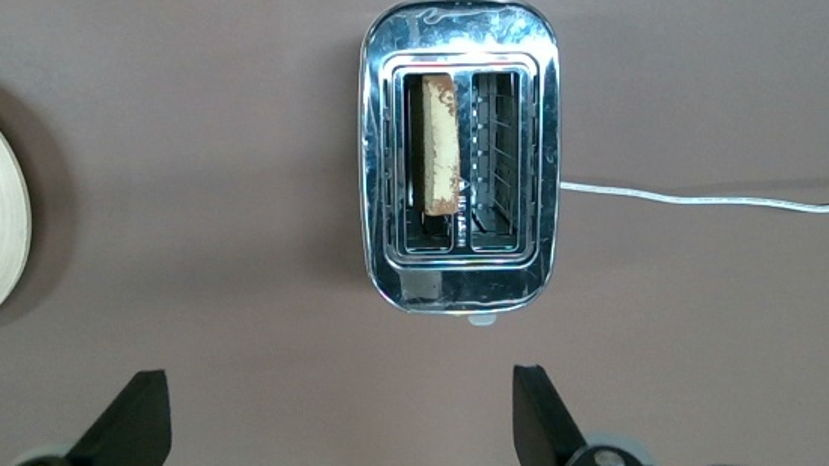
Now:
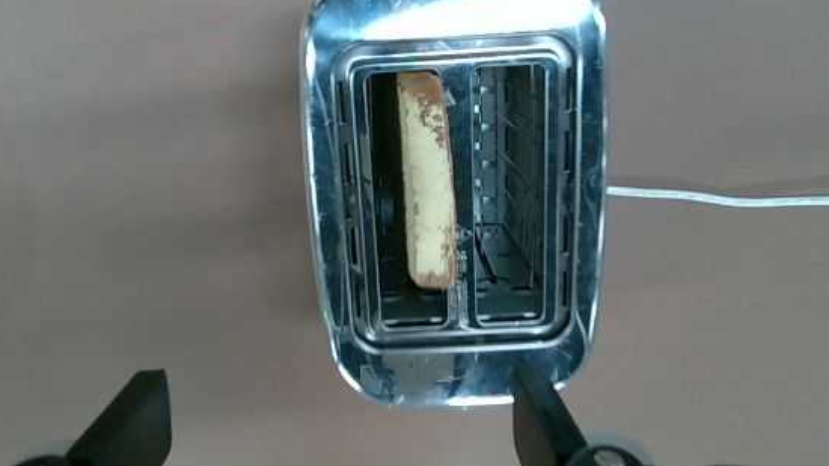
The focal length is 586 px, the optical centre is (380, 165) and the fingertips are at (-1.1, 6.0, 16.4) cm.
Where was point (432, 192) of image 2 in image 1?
[445, 143]
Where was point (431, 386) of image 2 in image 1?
[440, 295]
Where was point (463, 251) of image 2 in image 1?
[463, 196]
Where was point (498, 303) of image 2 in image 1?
[487, 241]
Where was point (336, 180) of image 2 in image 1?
[380, 144]
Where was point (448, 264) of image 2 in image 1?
[454, 193]
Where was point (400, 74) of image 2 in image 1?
[425, 74]
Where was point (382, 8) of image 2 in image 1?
[415, 32]
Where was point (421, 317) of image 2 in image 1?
[433, 246]
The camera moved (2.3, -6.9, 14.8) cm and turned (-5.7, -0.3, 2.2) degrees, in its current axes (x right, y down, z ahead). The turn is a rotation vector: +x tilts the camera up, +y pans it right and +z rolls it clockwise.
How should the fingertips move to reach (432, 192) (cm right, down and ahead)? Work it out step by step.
Match in image 1: (445, 143)
Lens distortion: small
Without the rotation = (445, 143) rotated by (5.7, 0.3, -2.2) degrees = (447, 82)
Disparity in y = 82 - 192 = -110 px
Pixels from centre = 82 - 165 = -83 px
Depth = (focal length * move down - pixels from centre * move ahead) / disparity = (586 * (-6.9) - (-83) * 14.8) / (-110) = (-4043.4 - (-1228.4)) / (-110) = -2815 / (-110) = 25.6 cm
Right of the camera = (x - centre x) * depth / focal length = (432 - 380) * 25.6 / 586 = 2.3 cm
Down from the camera = (y - centre y) * depth / focal length = (192 - 165) * 25.6 / 586 = 1.2 cm
From the fingertips = (right, down, depth) - fingertips = (2.3, 1.2, 25.6) - (-1.1, 6.0, 16.4) = (3.4, -4.8, 9.2) cm
Between the fingers? no
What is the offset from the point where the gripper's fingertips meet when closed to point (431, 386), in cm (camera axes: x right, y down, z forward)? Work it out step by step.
Match in image 1: (440, 295)
Lens distortion: small
Without the rotation = (440, 295) rotated by (5.7, 0.3, -2.2) degrees = (446, 233)
Disparity in y = 233 - 386 = -153 px
Pixels from centre = 233 - 165 = 68 px
Depth = (focal length * move down - pixels from centre * move ahead) / disparity = (586 * (-6.9) - 68 * 14.8) / (-153) = (-4043.4 - 1006.4) / (-153) = -5049.8 / (-153) = 33.0 cm
Right of the camera ~ 2.9 cm
Down from the camera ~ 12.6 cm
From the fingertips = (right, down, depth) - fingertips = (2.9, 12.6, 33.0) - (-1.1, 6.0, 16.4) = (4.0, 6.6, 16.6) cm
Between the fingers? no
